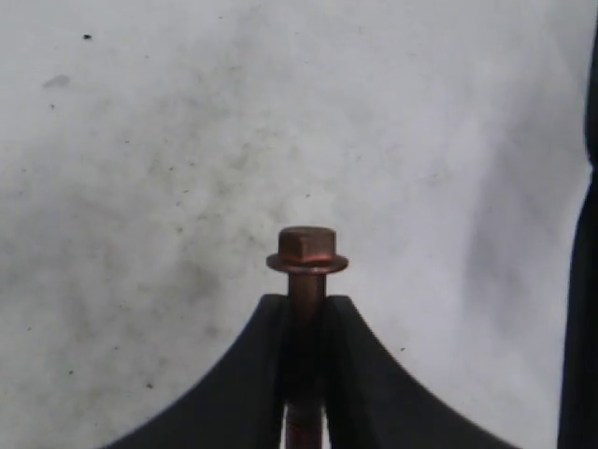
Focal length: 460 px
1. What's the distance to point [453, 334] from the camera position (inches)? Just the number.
11.9
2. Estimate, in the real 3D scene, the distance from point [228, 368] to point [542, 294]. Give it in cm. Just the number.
32.1
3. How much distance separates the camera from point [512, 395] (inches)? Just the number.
12.0
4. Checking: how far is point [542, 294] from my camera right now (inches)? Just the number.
13.3
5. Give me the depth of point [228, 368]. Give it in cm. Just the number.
8.1
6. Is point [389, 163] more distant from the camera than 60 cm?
no
